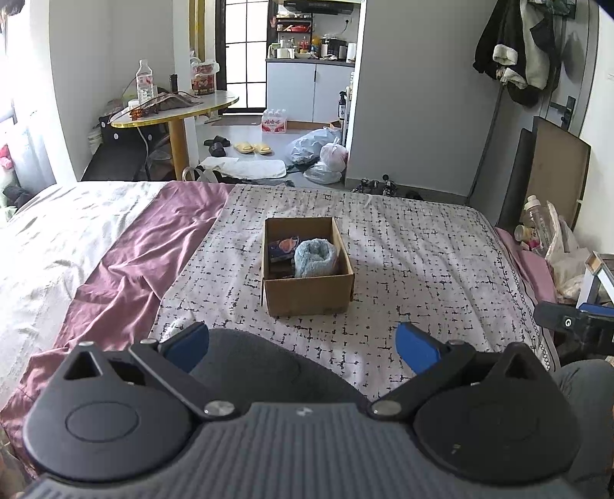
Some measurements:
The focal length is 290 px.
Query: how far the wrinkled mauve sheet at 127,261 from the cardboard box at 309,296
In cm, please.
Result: About 46.5 cm.
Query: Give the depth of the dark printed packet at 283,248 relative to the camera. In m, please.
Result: About 0.592 m.
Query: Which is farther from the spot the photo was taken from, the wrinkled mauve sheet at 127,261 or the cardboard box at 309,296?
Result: The wrinkled mauve sheet.
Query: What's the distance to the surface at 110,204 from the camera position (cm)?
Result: About 80.0 cm.
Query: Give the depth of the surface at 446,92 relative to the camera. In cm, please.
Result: About 131.8 cm.
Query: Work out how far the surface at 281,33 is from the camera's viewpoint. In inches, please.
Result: About 92.4 in.
